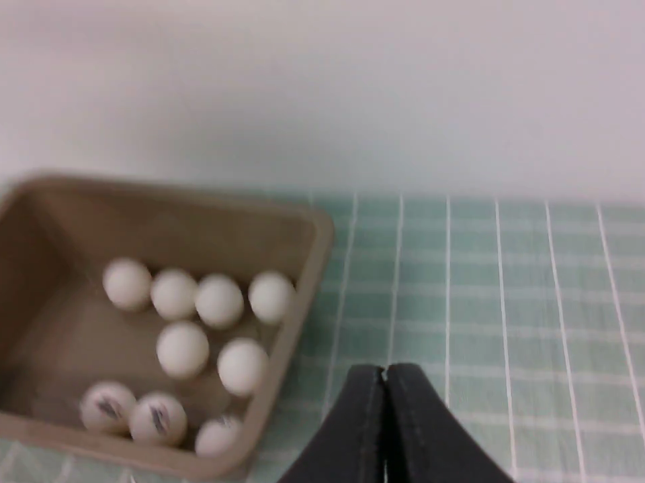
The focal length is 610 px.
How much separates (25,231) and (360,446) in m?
0.560

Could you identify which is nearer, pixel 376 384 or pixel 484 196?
pixel 376 384

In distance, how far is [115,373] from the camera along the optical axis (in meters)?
0.535

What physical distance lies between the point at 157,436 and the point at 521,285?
0.332m

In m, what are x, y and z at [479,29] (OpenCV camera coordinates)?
(0.126, -0.171, 0.488)

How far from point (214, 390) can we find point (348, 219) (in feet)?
0.729

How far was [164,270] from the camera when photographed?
594 mm

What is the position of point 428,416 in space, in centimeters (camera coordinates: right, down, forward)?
(1.6, 2.7, 9.2)

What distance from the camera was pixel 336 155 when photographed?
620 mm

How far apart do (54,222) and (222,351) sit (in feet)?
0.670

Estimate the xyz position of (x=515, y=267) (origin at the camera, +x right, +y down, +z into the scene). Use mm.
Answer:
(181, 25, 559)

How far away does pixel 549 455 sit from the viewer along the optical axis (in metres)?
0.435

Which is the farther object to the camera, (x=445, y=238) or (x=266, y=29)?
(x=445, y=238)

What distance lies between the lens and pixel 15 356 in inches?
22.02

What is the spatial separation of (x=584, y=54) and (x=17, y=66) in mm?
514

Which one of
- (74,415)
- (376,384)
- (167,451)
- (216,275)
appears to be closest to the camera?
(376,384)

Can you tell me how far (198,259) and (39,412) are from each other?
0.179 meters

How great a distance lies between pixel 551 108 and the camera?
53.2 cm

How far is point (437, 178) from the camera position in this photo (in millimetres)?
617

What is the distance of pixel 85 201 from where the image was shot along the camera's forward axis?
0.563 m

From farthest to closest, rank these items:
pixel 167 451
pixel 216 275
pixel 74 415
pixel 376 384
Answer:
1. pixel 216 275
2. pixel 74 415
3. pixel 167 451
4. pixel 376 384

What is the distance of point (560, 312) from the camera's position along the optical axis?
518 millimetres

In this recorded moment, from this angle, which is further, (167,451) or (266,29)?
(266,29)
